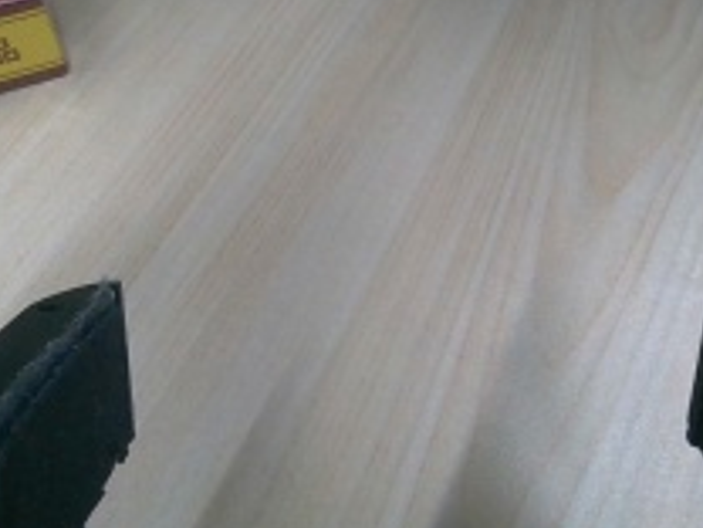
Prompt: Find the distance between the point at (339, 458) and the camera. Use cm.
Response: The camera is 13.1 cm from the point at (339, 458).

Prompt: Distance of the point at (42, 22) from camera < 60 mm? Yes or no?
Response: no

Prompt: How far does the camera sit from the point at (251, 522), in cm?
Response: The camera is 12.5 cm from the point at (251, 522).

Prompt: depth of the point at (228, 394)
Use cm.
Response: Somewhere near 13.5 cm.

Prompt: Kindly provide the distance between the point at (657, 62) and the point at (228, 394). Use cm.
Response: ~13.2 cm

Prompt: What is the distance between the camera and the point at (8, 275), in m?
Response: Estimated at 0.144 m.

